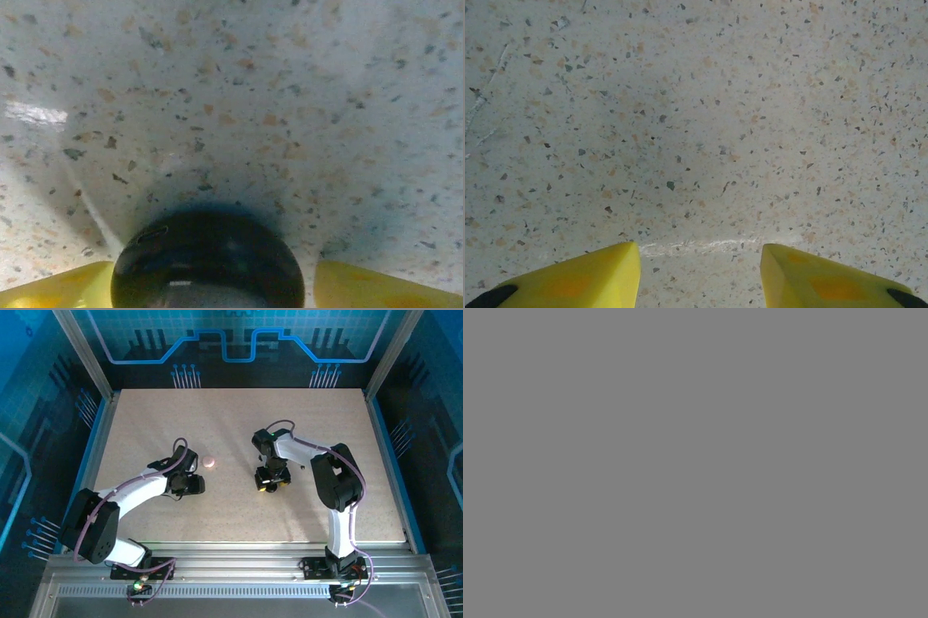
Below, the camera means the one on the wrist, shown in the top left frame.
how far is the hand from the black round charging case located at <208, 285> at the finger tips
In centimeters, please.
2.9
